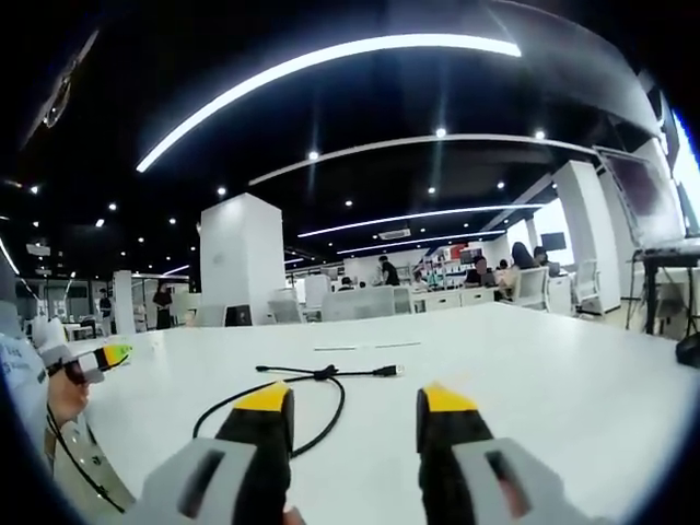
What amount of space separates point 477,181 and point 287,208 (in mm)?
4039

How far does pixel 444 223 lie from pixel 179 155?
598.5 centimetres

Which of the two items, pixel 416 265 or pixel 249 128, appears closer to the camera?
pixel 249 128

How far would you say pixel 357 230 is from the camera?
562.6 cm

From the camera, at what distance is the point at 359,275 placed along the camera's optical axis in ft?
18.628

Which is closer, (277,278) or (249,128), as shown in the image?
(249,128)

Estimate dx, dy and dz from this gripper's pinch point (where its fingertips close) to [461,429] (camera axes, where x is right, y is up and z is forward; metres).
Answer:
(0.033, -0.006, -0.055)

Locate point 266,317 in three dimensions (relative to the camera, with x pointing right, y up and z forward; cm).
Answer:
(-126.8, -56.2, 317.9)

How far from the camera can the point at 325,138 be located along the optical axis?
2.660 m

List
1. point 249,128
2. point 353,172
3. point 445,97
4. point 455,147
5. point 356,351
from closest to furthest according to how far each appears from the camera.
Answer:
1. point 356,351
2. point 445,97
3. point 249,128
4. point 455,147
5. point 353,172

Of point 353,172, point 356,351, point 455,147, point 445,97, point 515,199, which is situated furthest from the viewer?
point 515,199

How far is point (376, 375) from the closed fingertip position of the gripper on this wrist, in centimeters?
27.6

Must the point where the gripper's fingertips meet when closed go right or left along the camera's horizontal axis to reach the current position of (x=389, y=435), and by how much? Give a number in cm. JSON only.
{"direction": "right", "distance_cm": 2.7}

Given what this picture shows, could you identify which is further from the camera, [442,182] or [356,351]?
[442,182]

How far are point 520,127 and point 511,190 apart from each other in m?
2.408

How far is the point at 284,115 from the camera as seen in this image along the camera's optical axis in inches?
82.47

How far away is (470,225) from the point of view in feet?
19.057

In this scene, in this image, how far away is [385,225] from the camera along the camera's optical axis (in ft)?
18.284

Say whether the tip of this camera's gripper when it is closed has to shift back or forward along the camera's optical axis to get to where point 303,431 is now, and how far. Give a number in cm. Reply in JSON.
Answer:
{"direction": "forward", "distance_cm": 8.8}

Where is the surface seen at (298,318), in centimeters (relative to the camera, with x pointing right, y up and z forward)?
(-67.8, -48.9, 276.9)

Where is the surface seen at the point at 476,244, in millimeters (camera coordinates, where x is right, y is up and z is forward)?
(3616, 1025, 6009)

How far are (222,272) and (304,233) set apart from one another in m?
2.994

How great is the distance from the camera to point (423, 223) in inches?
219.55

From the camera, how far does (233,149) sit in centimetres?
243.4

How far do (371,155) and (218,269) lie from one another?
2.904 meters

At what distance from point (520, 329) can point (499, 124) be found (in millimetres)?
3312

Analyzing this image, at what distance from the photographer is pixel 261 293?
3.159 metres
